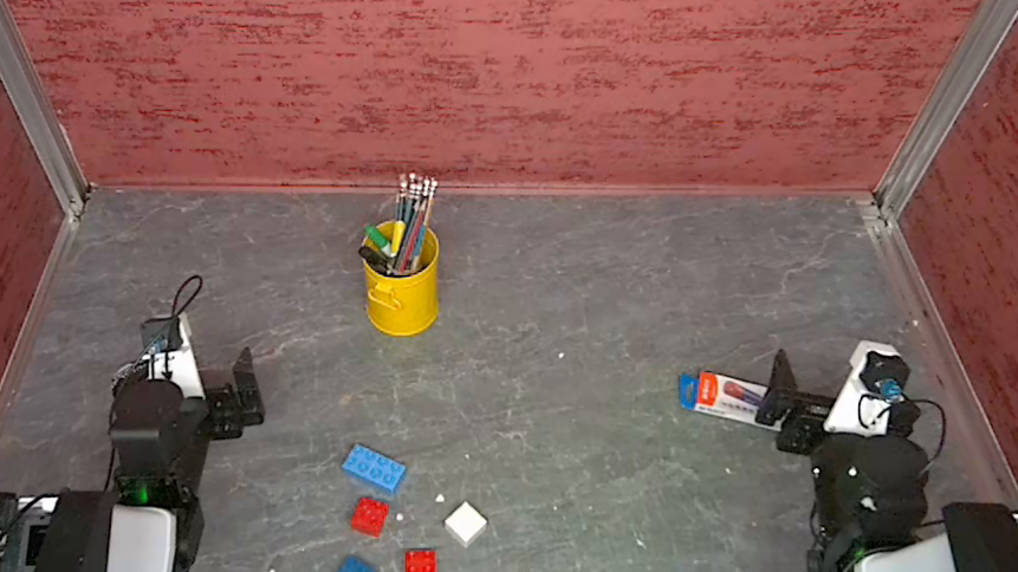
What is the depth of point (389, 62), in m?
1.079
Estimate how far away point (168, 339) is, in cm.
79.0
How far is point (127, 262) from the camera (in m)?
1.153
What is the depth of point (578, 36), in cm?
105.6
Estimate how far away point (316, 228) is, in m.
1.199
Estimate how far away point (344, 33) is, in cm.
105.7
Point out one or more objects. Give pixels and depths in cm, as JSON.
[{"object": "pens bundle in cup", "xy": [395, 248], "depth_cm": 101.8}]
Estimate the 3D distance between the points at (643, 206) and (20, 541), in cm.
92.9
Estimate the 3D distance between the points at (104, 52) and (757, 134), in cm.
87.8
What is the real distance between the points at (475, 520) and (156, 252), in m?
0.582
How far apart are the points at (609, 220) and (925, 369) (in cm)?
43.7
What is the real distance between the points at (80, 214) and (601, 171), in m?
0.762
